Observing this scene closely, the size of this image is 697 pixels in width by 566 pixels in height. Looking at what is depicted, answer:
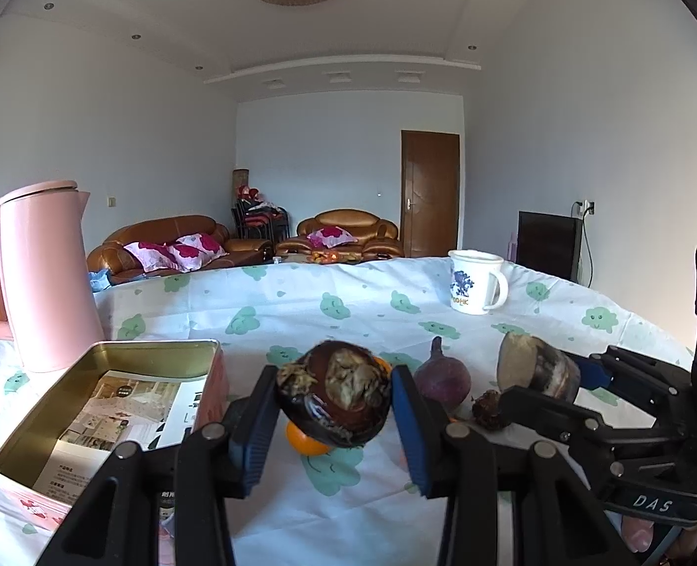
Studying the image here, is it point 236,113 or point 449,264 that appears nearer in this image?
point 449,264

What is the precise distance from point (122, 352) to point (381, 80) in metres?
4.551

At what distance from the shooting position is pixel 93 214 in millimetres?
1947

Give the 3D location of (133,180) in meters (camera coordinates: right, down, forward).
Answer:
(-2.175, -1.078, 2.398)

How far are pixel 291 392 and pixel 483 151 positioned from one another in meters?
3.975

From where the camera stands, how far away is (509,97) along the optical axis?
2.265 meters

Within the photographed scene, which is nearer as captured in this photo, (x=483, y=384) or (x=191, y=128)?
(x=483, y=384)

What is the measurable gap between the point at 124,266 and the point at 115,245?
25.3 cm

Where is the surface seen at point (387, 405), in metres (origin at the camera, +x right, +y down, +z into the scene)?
(0.014, 0.045, 0.104)

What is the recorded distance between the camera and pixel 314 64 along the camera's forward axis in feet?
10.305

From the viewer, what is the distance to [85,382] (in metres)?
0.197

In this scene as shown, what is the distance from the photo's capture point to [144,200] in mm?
2598

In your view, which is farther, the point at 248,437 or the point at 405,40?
the point at 405,40

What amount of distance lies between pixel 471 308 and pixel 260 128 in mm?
4836

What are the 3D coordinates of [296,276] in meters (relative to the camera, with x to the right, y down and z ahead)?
(-0.086, -0.011, 0.499)

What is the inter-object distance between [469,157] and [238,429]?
4.526 m

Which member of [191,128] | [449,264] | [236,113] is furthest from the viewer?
[236,113]

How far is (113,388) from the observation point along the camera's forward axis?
22.3 cm

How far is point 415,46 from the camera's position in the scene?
2.717 metres

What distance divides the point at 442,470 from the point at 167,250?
9.165 ft

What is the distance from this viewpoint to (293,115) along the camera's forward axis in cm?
417.5

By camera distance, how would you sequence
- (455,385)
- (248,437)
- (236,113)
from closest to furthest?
(248,437), (455,385), (236,113)

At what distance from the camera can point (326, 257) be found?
2336mm
